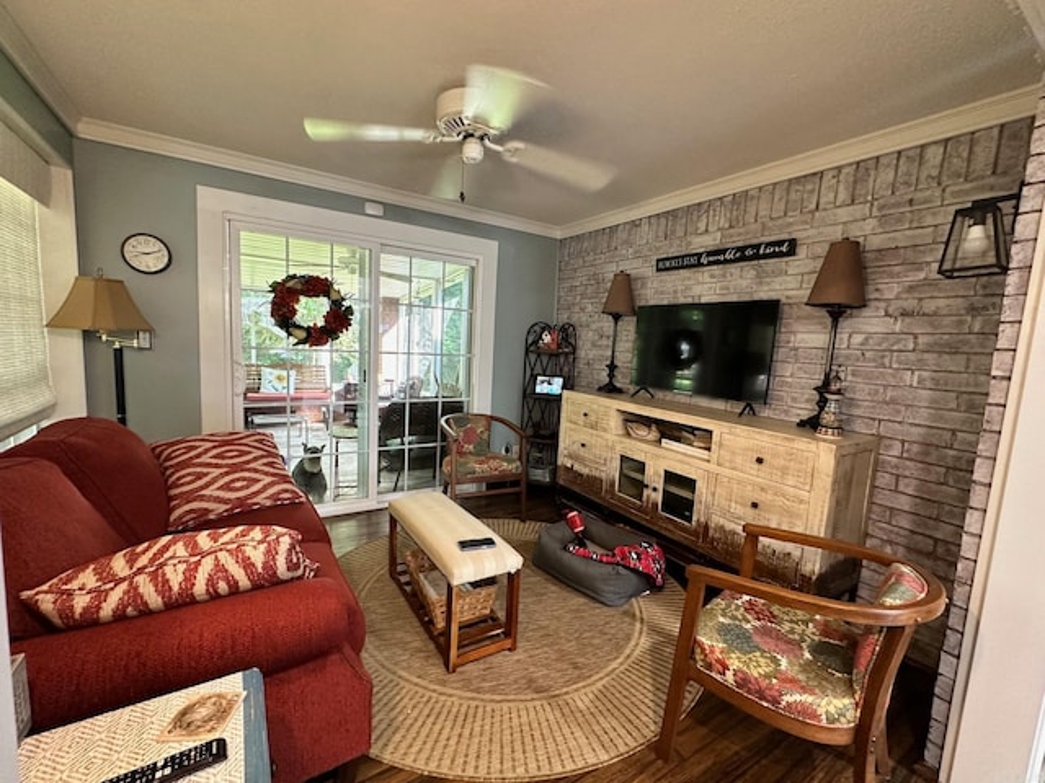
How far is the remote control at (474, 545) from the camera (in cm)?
182.4
